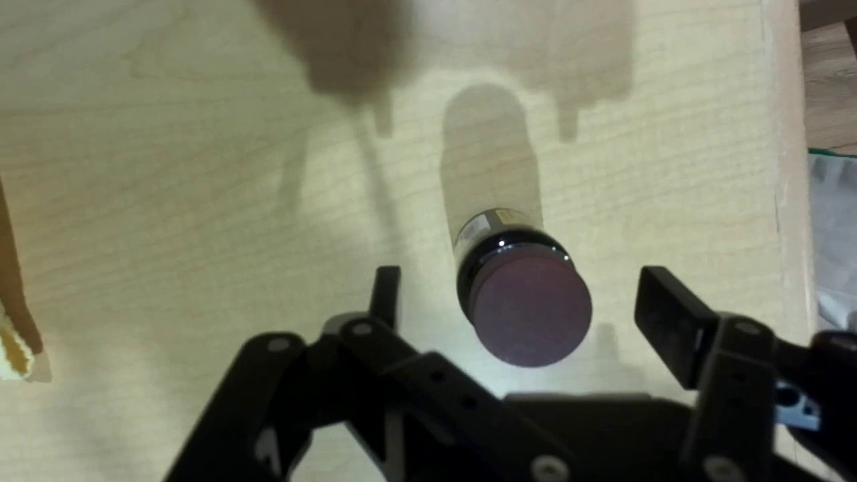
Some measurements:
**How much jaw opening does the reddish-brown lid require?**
38 mm.

